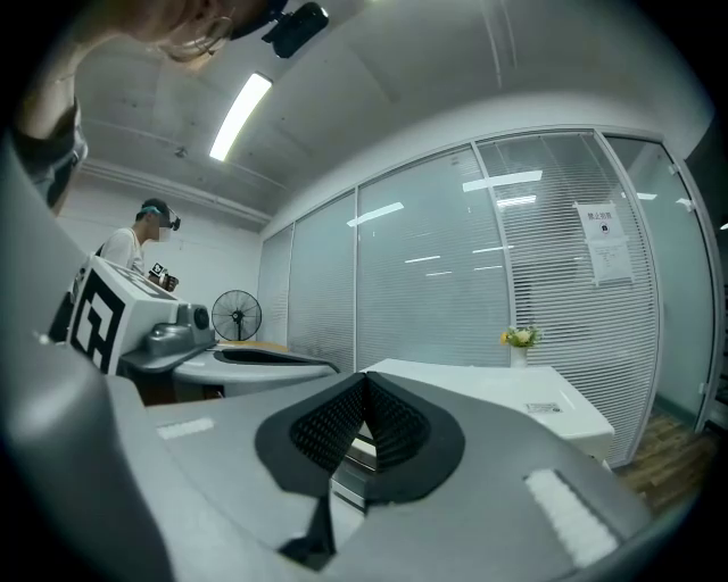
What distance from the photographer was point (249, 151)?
205.5cm

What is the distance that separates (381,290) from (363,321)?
11.40 inches

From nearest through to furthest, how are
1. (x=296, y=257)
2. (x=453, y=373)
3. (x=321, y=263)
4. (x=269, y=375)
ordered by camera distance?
(x=269, y=375), (x=453, y=373), (x=321, y=263), (x=296, y=257)

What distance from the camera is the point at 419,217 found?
1.176m

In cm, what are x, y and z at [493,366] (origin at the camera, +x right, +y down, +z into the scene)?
(73.0, 45.8, 80.3)

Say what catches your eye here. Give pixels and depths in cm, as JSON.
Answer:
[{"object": "oven", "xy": [489, 392], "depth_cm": 21.1}]

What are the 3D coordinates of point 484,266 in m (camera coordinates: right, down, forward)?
(0.698, -0.123, 0.898)

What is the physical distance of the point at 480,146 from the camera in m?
0.916

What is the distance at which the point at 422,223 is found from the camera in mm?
1156

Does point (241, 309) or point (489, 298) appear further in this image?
point (241, 309)

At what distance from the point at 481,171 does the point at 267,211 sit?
3.420 meters

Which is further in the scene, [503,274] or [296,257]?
[296,257]

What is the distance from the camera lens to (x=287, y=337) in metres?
1.975

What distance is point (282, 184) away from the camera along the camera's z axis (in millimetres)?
2634

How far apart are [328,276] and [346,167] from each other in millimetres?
1281

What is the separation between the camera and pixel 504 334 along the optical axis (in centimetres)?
65.8

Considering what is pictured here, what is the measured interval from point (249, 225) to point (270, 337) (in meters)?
2.121

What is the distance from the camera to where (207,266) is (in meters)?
2.152
